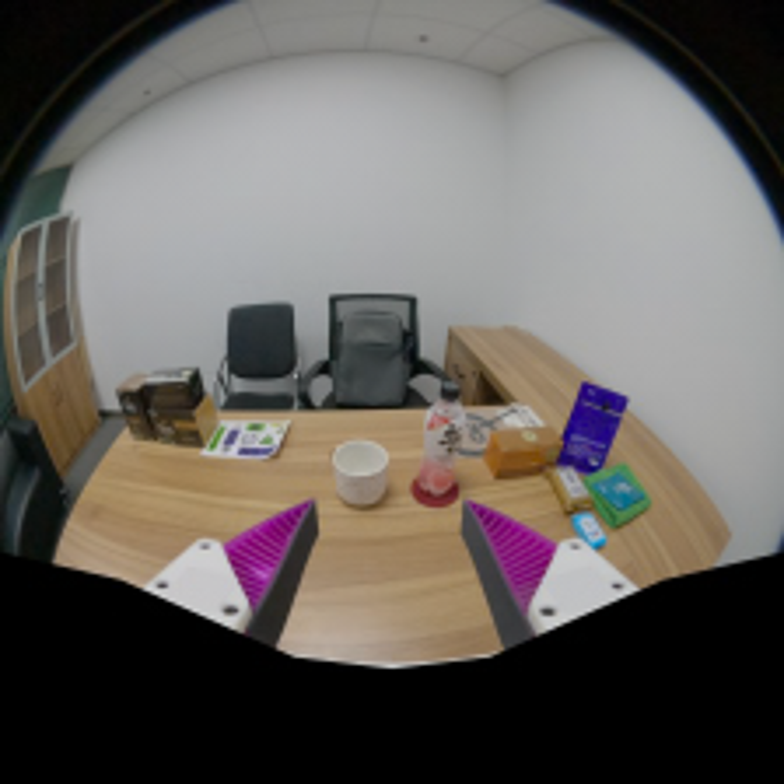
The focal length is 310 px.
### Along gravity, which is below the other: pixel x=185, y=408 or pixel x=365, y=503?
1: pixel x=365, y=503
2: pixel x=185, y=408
1

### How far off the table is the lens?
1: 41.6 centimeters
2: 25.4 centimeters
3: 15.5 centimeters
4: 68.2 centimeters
1

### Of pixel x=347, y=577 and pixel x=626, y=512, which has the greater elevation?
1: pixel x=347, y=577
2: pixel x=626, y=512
2

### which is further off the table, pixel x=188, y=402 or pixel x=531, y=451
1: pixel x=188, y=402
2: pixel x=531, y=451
1

